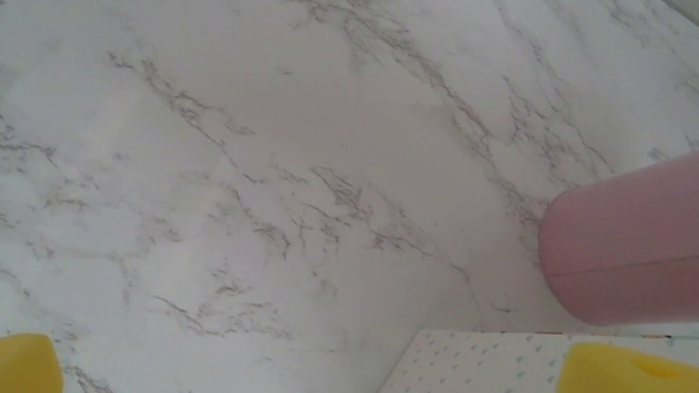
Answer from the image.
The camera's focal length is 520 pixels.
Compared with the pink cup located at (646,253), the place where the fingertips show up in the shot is lower.
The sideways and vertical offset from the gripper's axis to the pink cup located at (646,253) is 7.8 inches to the right and 3.9 inches down.
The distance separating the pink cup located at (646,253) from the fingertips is 11.4 inches.
